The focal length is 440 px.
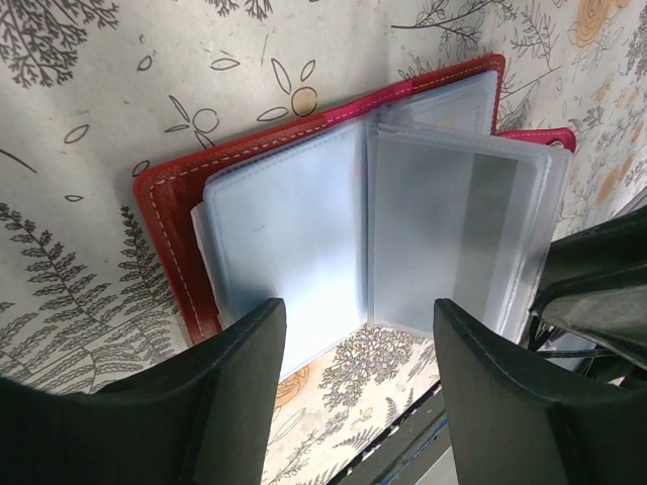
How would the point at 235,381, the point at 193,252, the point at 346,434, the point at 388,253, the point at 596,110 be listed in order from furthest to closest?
1. the point at 596,110
2. the point at 346,434
3. the point at 388,253
4. the point at 193,252
5. the point at 235,381

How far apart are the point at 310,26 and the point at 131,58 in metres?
0.049

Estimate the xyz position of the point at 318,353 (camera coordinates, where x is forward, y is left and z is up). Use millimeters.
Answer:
(182, 1, -46)

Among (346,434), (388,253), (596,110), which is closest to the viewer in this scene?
(388,253)

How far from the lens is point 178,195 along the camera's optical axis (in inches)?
4.60

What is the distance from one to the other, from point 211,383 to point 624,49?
332 millimetres

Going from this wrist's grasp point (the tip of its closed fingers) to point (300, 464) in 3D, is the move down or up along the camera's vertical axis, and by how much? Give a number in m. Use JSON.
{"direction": "down", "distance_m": 0.098}

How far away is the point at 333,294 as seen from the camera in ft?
0.556

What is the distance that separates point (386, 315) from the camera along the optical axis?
18.4cm

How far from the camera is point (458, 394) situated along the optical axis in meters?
0.107

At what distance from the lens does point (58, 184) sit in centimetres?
10.2

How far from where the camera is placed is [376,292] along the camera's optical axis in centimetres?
18.0

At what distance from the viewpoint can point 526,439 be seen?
0.062 meters

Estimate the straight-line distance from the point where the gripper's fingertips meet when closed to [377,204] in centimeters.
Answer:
3.6

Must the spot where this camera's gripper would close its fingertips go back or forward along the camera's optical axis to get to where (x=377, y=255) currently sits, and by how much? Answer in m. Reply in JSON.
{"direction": "forward", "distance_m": 0.021}

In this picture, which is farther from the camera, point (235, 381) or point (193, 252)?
point (193, 252)

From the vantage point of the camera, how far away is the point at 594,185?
358mm

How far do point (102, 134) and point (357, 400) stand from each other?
191 millimetres

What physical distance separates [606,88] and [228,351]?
0.312 metres

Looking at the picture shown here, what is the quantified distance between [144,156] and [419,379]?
0.237 m

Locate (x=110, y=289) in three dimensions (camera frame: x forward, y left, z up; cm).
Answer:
(12.0, 5.6, -1.2)

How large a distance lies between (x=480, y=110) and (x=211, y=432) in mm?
159

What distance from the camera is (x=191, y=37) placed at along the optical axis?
10.5cm

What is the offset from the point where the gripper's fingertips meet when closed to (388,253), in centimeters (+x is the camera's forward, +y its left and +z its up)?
(1.7, -1.2, 1.6)

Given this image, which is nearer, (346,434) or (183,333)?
(183,333)

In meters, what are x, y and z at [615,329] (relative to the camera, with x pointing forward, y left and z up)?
(0.133, -0.096, -0.029)

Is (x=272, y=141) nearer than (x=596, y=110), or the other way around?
(x=272, y=141)
